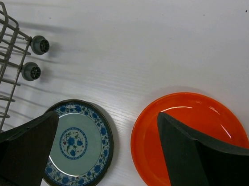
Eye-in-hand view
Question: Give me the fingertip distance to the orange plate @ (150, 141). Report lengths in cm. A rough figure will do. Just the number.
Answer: 14

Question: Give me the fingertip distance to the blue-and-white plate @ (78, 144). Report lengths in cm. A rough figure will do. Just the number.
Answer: 17

